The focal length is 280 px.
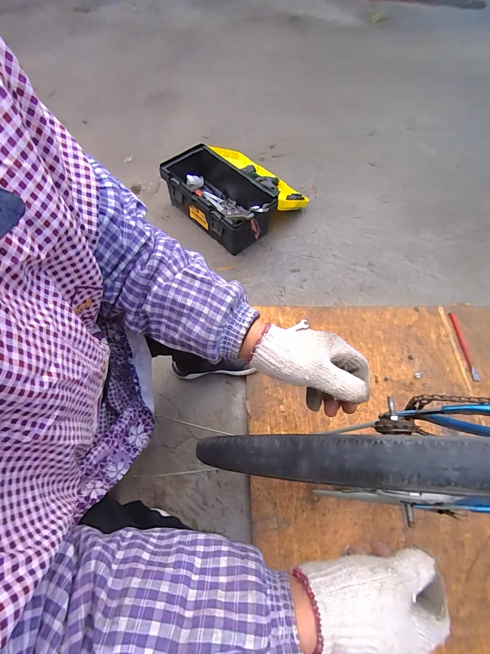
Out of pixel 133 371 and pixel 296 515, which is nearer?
pixel 133 371

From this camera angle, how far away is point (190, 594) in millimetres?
215

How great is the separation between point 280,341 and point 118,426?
29.0 cm

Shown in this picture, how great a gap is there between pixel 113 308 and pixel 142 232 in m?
0.102

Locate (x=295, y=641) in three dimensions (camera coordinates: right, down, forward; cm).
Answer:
(3.7, 23.3, 20.5)

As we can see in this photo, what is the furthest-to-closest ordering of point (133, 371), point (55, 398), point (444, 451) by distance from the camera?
point (133, 371) → point (55, 398) → point (444, 451)

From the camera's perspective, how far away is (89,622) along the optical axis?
0.639 feet

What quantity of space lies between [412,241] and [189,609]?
52.79 inches

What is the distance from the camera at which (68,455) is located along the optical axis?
235mm

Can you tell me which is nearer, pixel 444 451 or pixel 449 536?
pixel 444 451

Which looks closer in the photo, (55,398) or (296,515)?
(55,398)

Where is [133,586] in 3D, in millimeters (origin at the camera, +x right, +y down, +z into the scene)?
(-86, 200, 208)

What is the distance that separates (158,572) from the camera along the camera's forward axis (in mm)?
221

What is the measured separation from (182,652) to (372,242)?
1266 millimetres

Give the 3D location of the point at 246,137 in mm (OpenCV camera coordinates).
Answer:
(-1, -941, 1435)

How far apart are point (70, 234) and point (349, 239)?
3.710ft

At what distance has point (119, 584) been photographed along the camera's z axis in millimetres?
211

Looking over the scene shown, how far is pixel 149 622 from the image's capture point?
0.193 metres

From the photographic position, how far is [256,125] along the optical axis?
5.048ft

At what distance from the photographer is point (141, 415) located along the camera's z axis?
1.616ft

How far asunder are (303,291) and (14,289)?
940 millimetres

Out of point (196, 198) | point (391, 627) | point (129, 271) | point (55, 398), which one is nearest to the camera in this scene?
point (55, 398)

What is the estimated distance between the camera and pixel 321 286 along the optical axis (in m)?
1.052
